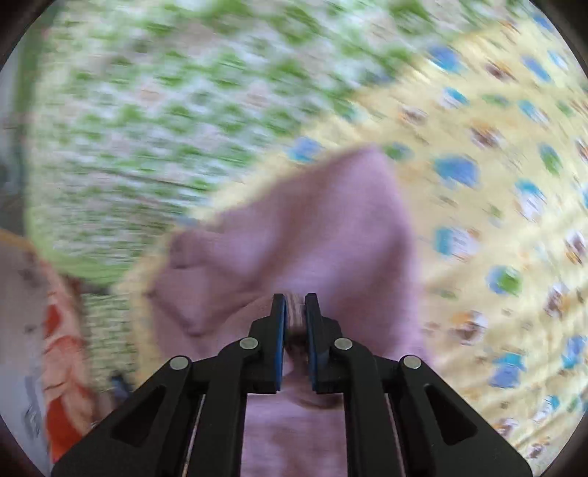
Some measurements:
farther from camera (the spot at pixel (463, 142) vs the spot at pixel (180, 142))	the spot at pixel (180, 142)
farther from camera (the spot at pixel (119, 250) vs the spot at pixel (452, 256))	the spot at pixel (119, 250)
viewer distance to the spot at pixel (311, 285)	18.8 centimetres
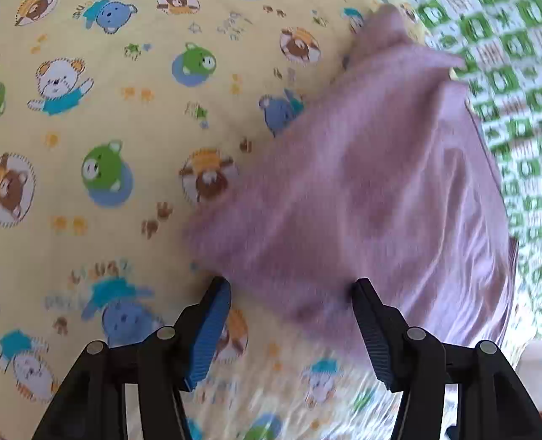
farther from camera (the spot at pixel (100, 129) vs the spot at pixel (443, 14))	the spot at pixel (443, 14)
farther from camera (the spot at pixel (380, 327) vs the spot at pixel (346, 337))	the spot at pixel (346, 337)
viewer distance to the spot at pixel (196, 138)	11.7 centimetres
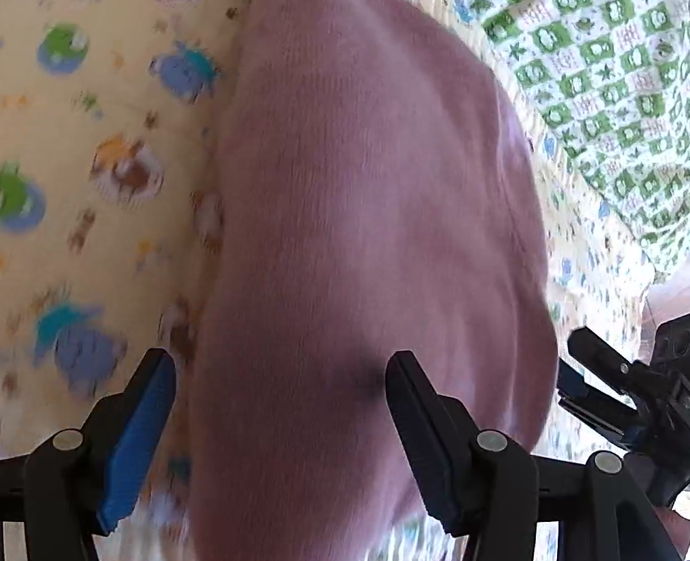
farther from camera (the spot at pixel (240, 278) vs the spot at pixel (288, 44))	the spot at pixel (288, 44)
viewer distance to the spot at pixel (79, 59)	13.6 centimetres
